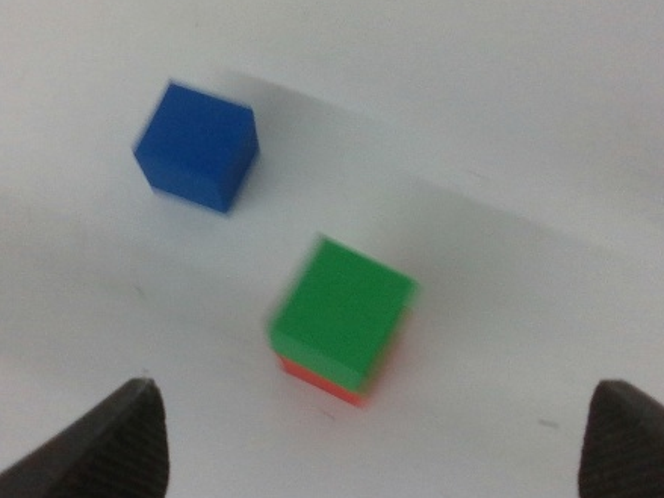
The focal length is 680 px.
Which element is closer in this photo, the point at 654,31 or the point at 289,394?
the point at 289,394

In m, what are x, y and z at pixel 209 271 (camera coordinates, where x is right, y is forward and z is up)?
(-0.071, 0.392, -0.013)

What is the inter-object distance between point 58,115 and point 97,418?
36.4 centimetres

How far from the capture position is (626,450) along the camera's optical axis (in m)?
0.102

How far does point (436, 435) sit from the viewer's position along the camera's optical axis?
368 millimetres

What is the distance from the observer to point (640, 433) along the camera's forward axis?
9.8cm

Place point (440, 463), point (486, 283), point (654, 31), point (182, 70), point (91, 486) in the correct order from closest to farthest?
point (91, 486) < point (440, 463) < point (486, 283) < point (182, 70) < point (654, 31)

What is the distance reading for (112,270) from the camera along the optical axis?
1.276ft

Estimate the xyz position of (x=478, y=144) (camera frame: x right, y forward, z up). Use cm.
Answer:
(9.3, 43.6, 6.6)

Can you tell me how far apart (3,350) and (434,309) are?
23.9cm

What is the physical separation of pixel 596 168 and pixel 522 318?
0.115 m

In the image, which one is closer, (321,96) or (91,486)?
(91,486)

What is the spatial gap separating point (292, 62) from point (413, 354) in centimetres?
20.5

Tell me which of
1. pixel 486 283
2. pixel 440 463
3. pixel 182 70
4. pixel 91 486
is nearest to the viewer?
pixel 91 486

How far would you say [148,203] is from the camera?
404 millimetres

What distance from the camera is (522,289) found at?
40.2cm

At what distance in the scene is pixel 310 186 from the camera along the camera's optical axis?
416 mm

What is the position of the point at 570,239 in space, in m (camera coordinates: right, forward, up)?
(0.145, 0.416, 0.005)

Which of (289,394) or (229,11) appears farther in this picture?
(229,11)

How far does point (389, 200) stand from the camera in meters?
0.417

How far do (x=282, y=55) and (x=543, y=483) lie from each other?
0.992 feet

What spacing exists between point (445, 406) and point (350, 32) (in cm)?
25.1

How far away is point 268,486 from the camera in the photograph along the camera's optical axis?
13.90 inches
